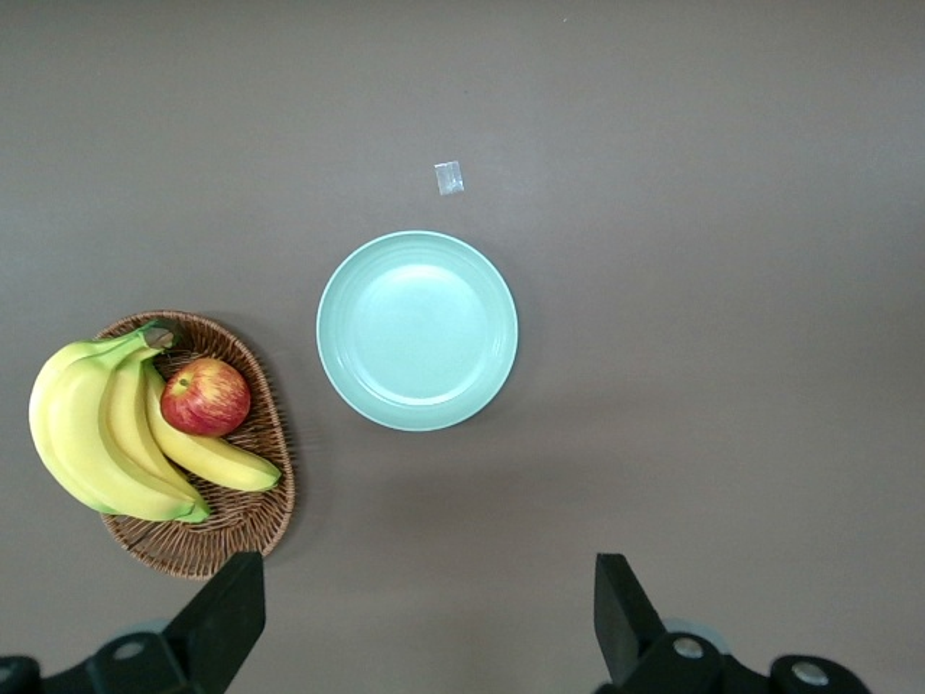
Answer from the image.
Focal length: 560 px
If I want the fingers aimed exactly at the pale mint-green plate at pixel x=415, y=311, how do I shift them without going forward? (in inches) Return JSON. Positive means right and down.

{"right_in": -1.7, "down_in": -2.7}

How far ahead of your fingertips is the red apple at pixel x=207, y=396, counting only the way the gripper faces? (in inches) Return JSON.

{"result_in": 13.5}

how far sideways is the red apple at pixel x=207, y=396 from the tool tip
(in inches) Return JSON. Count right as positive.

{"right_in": -8.9}

